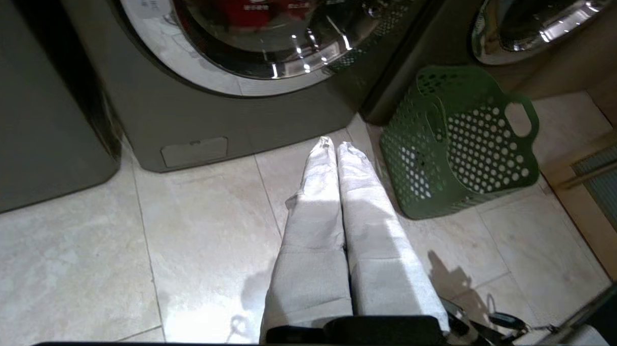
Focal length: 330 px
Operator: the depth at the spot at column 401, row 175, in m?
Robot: 1.01
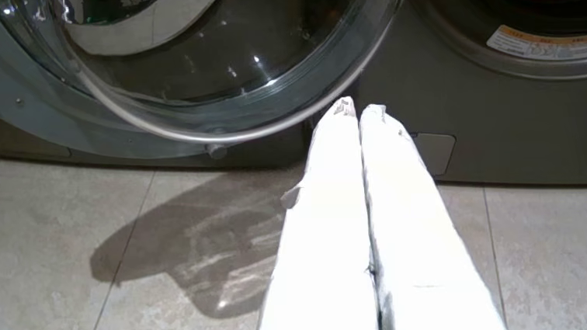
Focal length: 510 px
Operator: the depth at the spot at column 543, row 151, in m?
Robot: 0.94
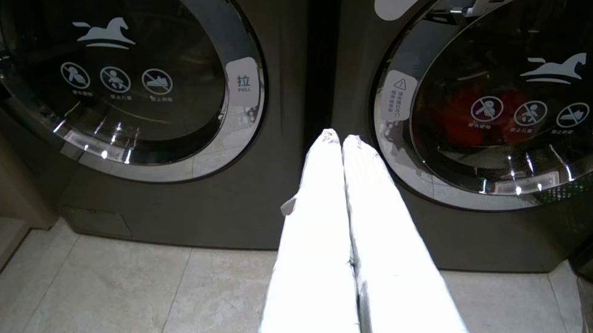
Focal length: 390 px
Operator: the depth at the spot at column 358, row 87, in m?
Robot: 0.70
